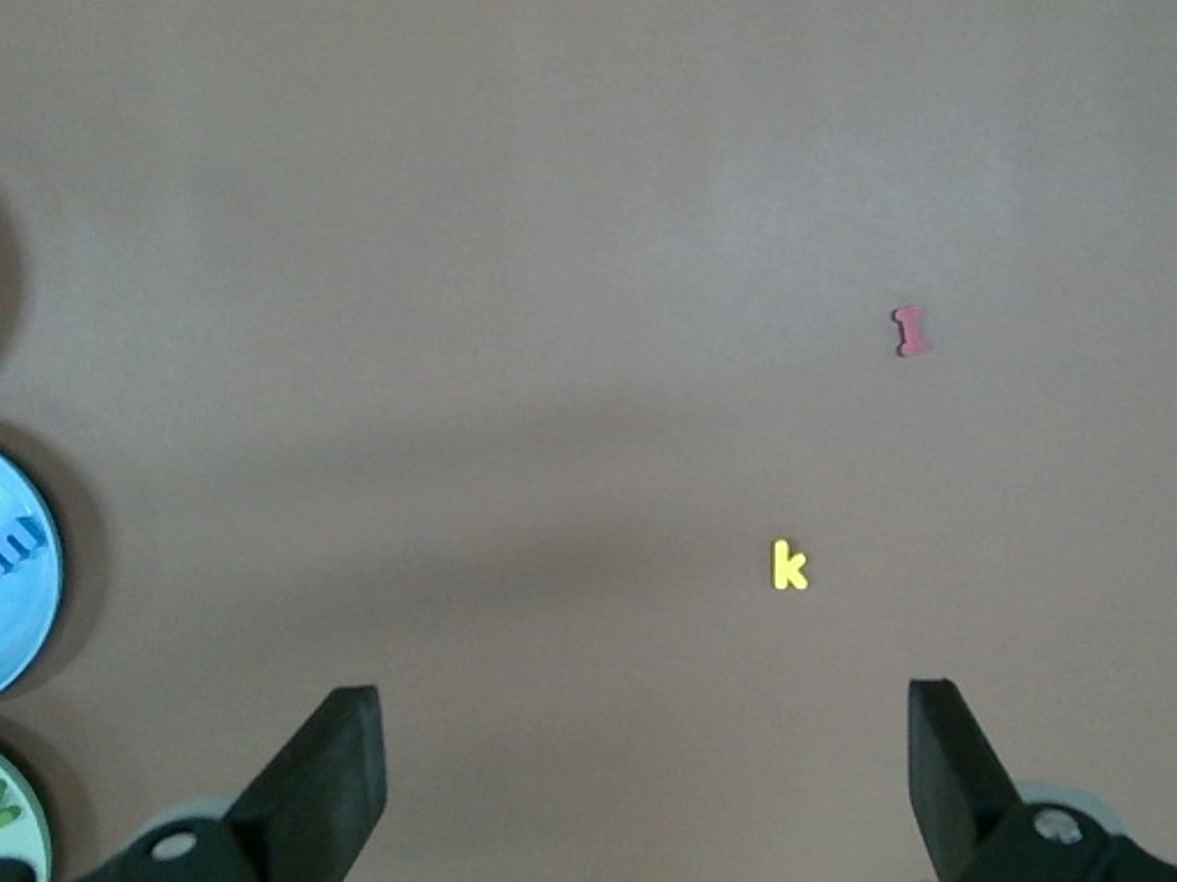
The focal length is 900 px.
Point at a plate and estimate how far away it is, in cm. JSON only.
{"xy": [12, 546], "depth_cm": 58.5}
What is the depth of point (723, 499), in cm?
60.0
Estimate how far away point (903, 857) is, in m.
0.620
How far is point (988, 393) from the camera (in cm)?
59.8
